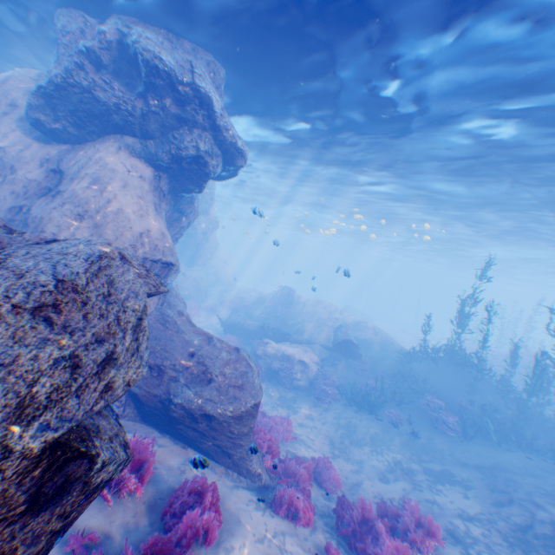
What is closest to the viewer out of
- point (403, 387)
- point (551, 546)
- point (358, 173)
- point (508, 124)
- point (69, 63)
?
point (551, 546)

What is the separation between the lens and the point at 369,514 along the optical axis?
6852mm

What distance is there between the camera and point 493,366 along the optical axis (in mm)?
22547

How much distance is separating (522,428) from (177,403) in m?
16.7

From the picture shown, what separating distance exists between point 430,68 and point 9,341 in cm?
1191

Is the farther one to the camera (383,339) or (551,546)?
(383,339)

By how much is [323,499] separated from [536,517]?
230 inches

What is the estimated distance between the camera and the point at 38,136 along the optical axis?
969 cm

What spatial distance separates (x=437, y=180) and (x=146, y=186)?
52.7 ft

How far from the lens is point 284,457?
32.1 feet

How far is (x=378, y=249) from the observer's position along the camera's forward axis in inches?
2015

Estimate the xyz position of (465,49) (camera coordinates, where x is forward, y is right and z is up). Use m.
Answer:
(7.84, 5.30, 6.43)

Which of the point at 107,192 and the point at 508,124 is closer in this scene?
the point at 107,192

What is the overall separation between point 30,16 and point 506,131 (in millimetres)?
18678

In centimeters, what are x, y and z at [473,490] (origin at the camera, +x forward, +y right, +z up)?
(941, 663, -722)

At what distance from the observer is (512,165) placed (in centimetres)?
1318

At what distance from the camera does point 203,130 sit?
9852 millimetres

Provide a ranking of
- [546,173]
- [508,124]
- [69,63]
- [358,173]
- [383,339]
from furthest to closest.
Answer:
[383,339] > [358,173] > [546,173] > [508,124] > [69,63]

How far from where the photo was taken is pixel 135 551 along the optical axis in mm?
4055

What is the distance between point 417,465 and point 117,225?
13846 millimetres

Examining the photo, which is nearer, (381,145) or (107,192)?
(107,192)

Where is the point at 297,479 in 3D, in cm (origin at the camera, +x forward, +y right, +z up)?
(838, 62, -612)

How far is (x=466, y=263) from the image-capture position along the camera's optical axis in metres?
44.4
